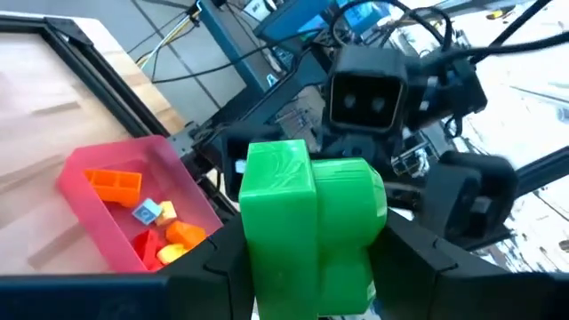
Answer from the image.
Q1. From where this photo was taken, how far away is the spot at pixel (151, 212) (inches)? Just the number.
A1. 18.5

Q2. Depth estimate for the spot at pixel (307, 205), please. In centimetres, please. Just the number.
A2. 7.0

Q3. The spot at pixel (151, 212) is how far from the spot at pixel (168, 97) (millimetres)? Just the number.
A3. 1967

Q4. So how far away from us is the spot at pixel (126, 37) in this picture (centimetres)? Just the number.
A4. 216.9

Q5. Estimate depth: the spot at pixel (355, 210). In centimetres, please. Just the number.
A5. 7.6

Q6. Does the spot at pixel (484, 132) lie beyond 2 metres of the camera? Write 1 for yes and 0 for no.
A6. 1

